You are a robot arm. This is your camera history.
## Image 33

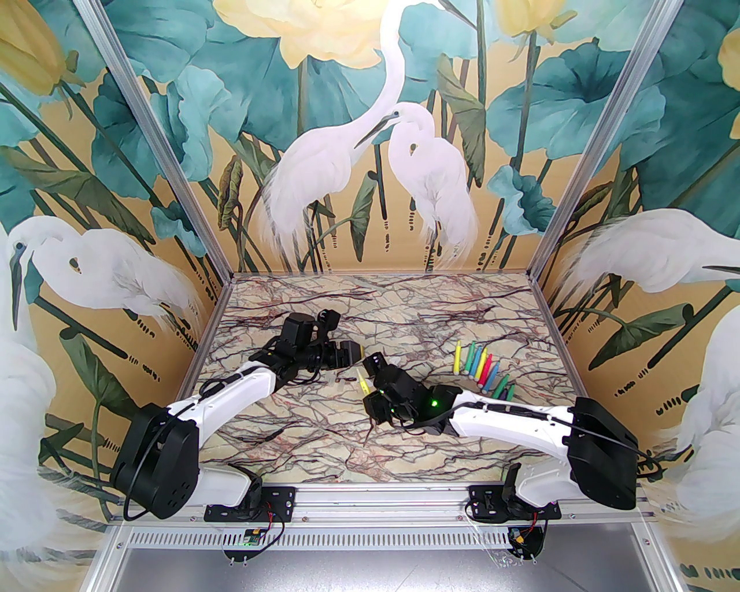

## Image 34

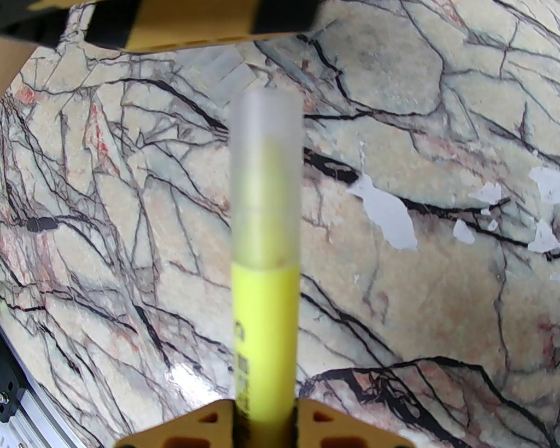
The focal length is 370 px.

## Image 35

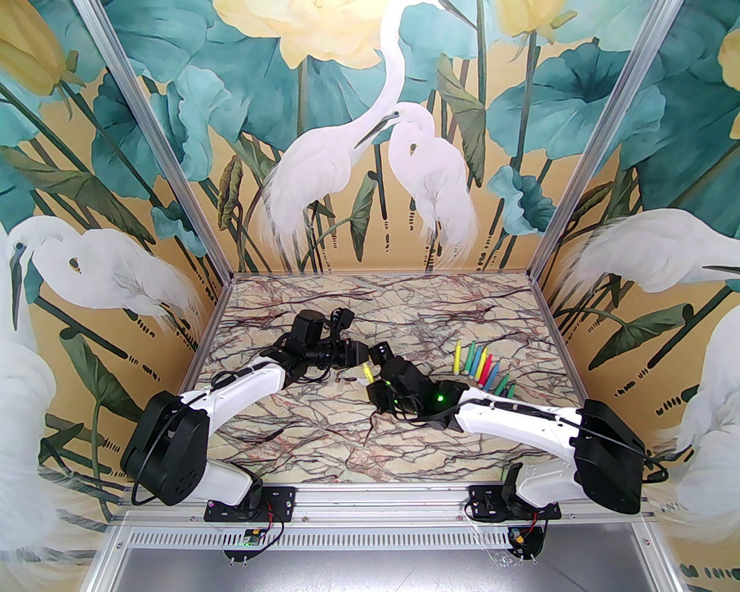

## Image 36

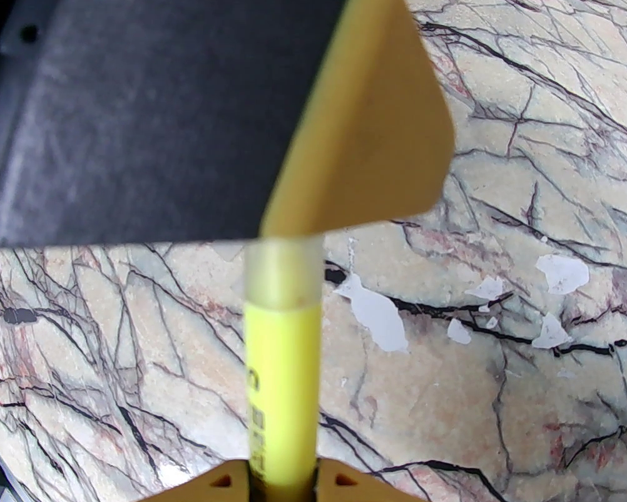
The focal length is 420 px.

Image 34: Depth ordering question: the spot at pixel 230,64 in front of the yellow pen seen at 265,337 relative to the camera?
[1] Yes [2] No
2

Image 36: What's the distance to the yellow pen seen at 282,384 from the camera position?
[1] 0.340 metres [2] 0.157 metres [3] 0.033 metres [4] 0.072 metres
4

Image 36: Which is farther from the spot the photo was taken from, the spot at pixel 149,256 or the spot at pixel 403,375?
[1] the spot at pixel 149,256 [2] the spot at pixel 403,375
1

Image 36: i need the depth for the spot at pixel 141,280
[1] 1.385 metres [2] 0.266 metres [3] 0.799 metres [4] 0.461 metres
2

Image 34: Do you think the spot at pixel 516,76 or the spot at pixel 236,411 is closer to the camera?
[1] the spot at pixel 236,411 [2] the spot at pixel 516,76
1

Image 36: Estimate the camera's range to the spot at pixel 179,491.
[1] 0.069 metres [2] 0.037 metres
1

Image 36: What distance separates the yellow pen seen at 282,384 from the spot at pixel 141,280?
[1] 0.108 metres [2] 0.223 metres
2

